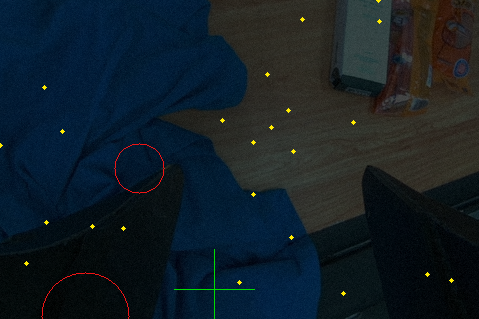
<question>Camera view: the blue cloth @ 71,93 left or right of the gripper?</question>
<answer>Left</answer>
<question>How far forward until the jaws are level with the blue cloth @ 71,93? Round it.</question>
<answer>13 centimeters</answer>
